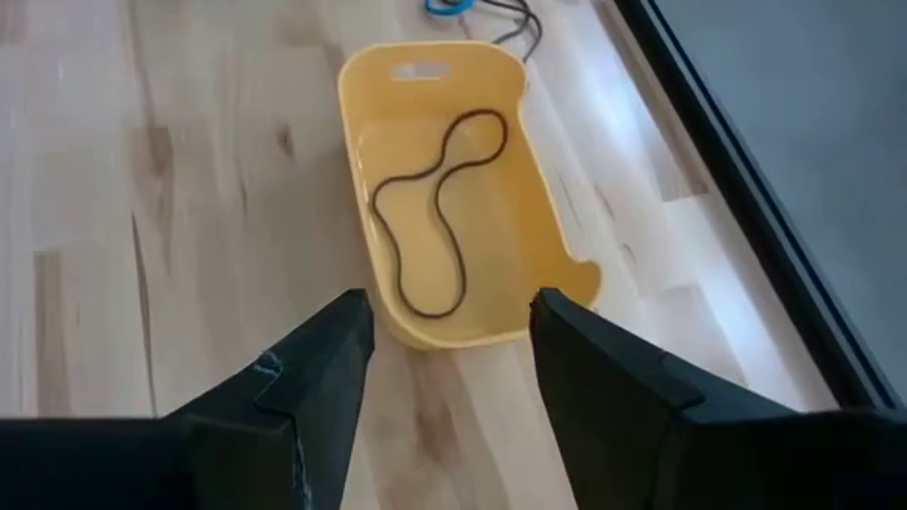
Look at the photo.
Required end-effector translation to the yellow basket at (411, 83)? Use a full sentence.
The move is 1.1 centimeters left, 3.3 centimeters up and 19.1 centimeters forward.
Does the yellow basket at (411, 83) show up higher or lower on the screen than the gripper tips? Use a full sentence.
The yellow basket at (411, 83) is higher in the frame.
